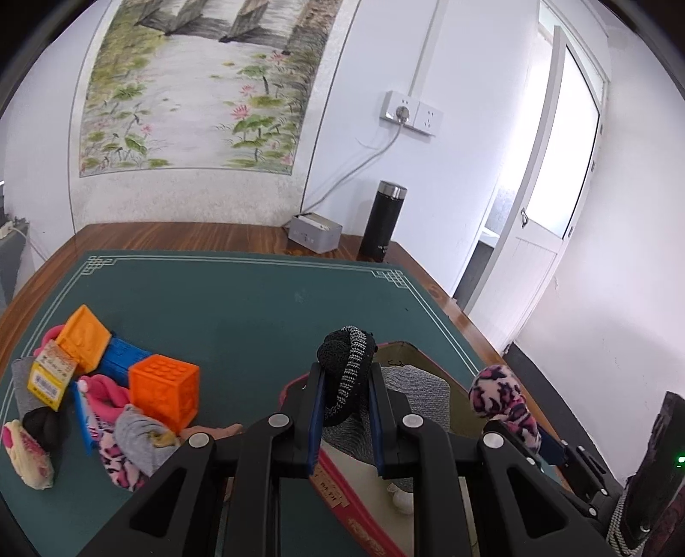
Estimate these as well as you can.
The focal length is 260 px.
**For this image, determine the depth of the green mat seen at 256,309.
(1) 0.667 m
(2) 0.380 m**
2

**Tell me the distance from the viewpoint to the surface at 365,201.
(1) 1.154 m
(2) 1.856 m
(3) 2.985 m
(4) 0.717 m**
4

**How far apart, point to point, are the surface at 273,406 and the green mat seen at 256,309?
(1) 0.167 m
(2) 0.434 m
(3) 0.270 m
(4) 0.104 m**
1

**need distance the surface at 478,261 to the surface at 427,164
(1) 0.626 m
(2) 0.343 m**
1

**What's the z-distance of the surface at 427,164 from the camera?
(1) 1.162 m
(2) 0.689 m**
2

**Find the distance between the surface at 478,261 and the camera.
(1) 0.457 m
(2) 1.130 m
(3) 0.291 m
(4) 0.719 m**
2

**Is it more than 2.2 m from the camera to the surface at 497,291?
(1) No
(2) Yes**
1

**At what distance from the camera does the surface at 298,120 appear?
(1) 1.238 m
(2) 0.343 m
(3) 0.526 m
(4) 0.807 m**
3

